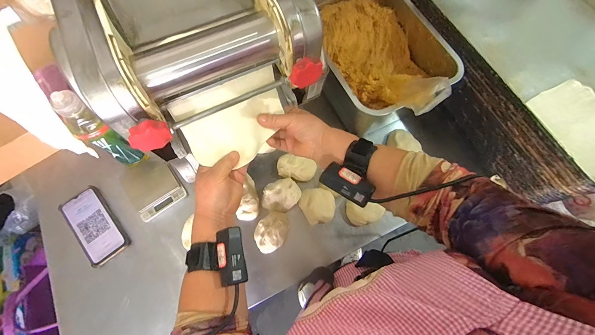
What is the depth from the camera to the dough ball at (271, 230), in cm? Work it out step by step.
Edges: (271, 211), (271, 252)
True size across the view: about 8.5 cm
Size in pixels = 252 - 211 = 41 px
Focal length: about 270 px
Depth = focal length * true size / size in pixels = 270 * 8.5 / 41 = 56.0 cm
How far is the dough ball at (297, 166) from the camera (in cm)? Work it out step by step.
Edges: (277, 163), (316, 173)
True size across the view: about 9.3 cm
Size in pixels = sqrt((316 - 277)^2 + (173 - 163)^2) = 40 px
Depth = focal length * true size / size in pixels = 270 * 9.3 / 40 = 62.8 cm
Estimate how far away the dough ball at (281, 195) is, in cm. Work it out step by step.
Edges: (262, 195), (301, 195)
True size across the view: about 8.6 cm
Size in pixels = 301 - 262 = 39 px
Depth = focal length * true size / size in pixels = 270 * 8.6 / 39 = 59.5 cm
